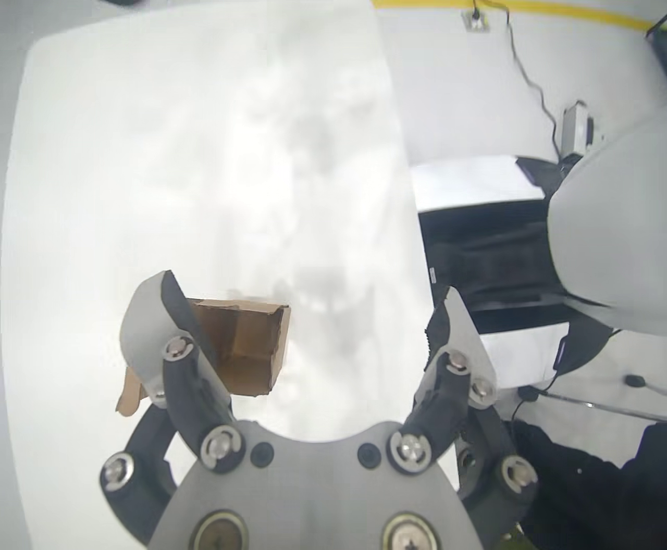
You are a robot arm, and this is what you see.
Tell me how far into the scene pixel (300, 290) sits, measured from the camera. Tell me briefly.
Looks like 328 mm.
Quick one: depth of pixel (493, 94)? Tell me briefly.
989 mm.
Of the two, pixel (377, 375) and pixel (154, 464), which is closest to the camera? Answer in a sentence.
Pixel (154, 464) is the nearer one.
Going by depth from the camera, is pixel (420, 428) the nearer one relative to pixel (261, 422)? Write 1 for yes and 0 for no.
1
